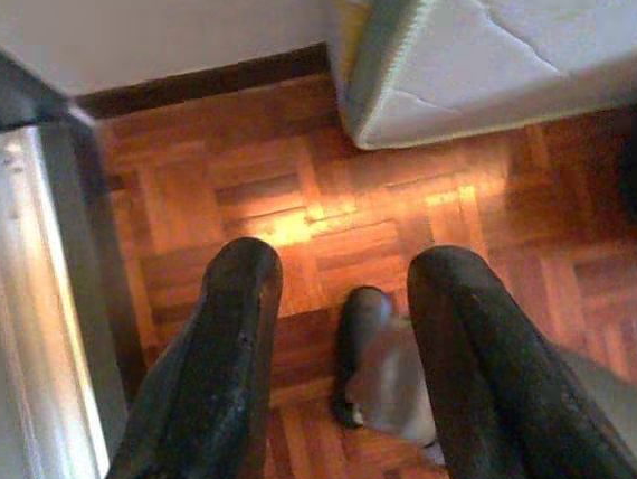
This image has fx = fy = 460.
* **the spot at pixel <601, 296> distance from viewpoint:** 67 cm
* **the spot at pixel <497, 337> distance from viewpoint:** 7 cm
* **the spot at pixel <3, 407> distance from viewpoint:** 45 cm
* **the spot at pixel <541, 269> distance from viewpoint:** 66 cm
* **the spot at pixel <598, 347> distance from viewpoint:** 67 cm
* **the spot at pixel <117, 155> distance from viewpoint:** 65 cm
